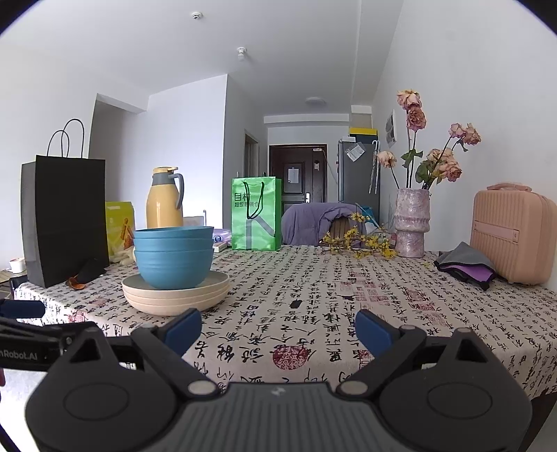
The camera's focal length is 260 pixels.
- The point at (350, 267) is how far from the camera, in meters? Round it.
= 0.7
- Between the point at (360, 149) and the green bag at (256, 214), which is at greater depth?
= point at (360, 149)
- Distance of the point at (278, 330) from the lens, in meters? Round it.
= 0.3
